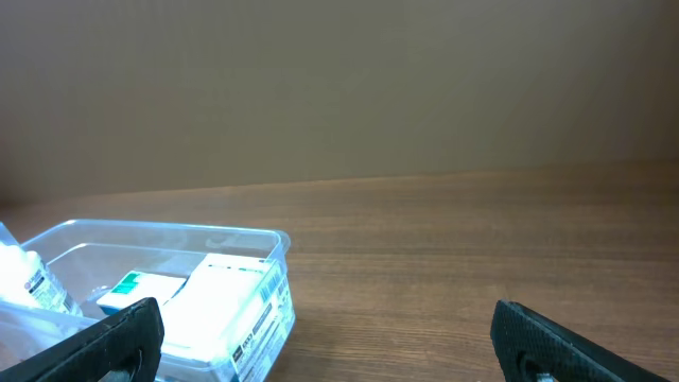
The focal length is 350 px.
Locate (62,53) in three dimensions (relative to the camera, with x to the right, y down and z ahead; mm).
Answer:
(-508, -252, 630)

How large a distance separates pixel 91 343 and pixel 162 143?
2.287 feet

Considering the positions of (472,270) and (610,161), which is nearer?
(472,270)

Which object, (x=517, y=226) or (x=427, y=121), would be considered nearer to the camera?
(x=517, y=226)

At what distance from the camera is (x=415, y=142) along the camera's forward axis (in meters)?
0.593

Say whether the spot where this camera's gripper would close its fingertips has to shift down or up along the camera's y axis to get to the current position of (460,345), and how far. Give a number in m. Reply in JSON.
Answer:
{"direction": "down", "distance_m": 0.099}

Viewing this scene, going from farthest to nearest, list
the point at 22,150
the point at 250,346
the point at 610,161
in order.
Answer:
the point at 22,150
the point at 610,161
the point at 250,346

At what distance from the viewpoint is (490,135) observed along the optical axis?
1.853 ft

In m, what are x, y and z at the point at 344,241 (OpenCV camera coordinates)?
(0.011, 0.070, 0.467)

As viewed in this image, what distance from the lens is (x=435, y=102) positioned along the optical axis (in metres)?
0.555

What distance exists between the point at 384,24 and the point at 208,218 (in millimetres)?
422

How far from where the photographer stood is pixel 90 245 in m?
0.410

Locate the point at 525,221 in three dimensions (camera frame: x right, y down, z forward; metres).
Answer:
(0.246, 0.041, 0.444)

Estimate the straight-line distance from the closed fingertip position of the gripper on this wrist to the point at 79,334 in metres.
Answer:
0.058

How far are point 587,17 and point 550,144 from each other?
0.186 m

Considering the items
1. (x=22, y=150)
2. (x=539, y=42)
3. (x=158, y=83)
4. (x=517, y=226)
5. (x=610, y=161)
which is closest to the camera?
(x=517, y=226)

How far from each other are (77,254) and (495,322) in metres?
0.474

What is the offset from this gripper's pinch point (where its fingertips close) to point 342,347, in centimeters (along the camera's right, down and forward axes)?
(0.5, 10.8, 21.7)

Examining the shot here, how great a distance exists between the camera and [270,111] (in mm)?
613

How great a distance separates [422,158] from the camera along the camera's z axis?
0.604 metres

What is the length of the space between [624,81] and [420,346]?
493 millimetres

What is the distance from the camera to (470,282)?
36.0cm

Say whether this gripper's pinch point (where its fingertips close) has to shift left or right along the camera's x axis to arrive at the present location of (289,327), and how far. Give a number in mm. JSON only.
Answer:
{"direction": "left", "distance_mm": 44}

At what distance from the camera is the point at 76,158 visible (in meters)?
0.741

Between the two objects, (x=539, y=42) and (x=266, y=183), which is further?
(x=266, y=183)

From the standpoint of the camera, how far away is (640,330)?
0.281m

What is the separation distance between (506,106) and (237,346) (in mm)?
512
